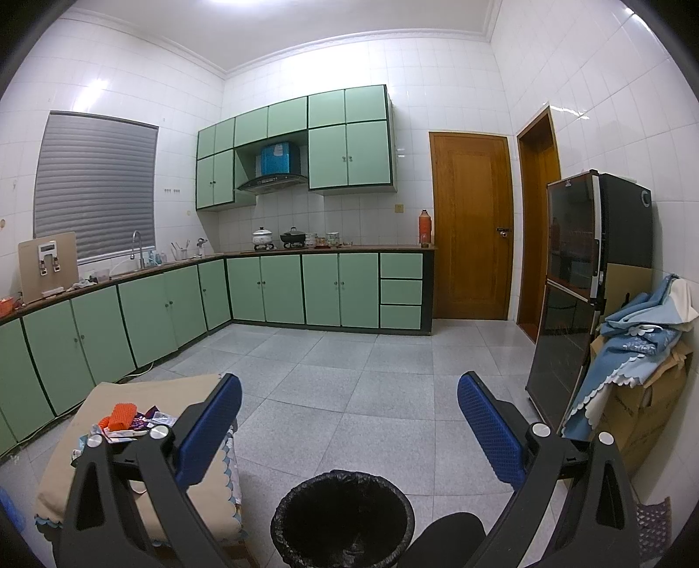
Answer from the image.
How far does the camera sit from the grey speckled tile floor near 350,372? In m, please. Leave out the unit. 1.85
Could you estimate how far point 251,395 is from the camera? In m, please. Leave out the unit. 1.54
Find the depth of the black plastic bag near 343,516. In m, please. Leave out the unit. 0.62
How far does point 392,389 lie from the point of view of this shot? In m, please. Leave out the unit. 1.61
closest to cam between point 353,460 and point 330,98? point 353,460
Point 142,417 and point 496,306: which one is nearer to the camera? point 142,417
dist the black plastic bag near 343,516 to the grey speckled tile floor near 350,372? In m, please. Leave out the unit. 1.23
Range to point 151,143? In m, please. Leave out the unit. 1.94
